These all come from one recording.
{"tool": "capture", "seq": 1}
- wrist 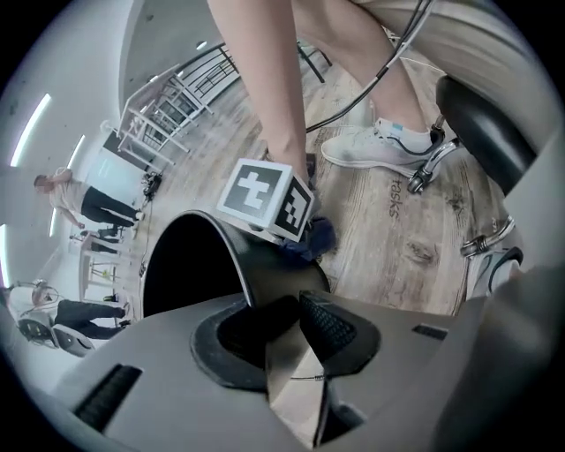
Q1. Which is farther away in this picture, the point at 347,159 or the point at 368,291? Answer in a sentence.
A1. The point at 347,159, it's more distant.

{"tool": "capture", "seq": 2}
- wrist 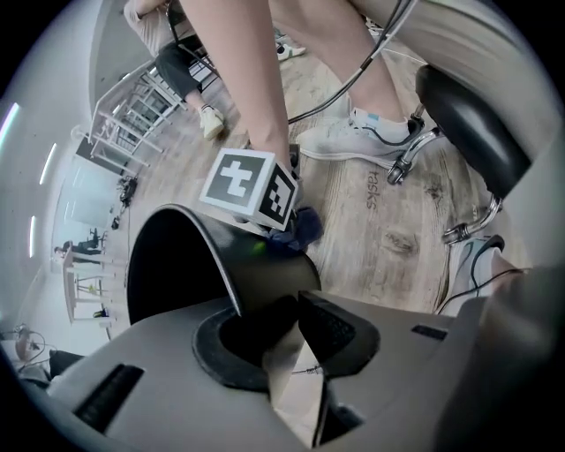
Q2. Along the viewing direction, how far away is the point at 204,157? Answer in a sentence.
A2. It's about 0.55 meters away.

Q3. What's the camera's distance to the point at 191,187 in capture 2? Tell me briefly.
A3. Roughly 0.53 meters.

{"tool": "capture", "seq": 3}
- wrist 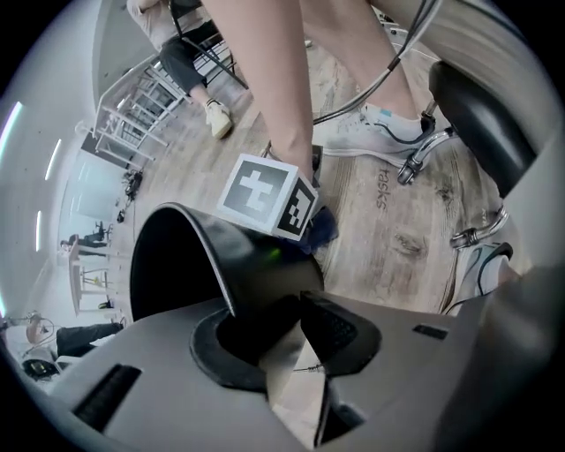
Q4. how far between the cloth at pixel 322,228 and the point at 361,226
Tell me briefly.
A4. Somewhere around 0.09 meters.

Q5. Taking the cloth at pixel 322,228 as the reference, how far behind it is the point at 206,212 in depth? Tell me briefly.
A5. 0.18 meters more distance.

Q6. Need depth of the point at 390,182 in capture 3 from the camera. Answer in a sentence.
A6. It's about 0.25 meters away.

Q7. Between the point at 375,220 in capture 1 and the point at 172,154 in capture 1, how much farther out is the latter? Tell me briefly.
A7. About 1.28 meters further away.

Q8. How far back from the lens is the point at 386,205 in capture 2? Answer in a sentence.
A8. The depth is 0.26 meters.

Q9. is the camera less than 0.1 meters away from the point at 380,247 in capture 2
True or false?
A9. false

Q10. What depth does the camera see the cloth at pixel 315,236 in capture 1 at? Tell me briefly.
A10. About 0.26 meters.

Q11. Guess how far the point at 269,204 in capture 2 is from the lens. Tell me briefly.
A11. Approximately 0.13 meters.

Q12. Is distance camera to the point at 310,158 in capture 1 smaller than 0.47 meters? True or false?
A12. true

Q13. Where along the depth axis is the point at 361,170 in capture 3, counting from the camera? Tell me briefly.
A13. Maybe 0.28 meters.

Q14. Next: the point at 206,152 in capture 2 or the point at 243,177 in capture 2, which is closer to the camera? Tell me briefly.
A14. Going with the point at 243,177 in capture 2.

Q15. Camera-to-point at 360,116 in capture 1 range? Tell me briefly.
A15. Roughly 0.37 meters.

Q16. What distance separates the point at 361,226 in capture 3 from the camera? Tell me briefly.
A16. Roughly 0.26 meters from the viewpoint.

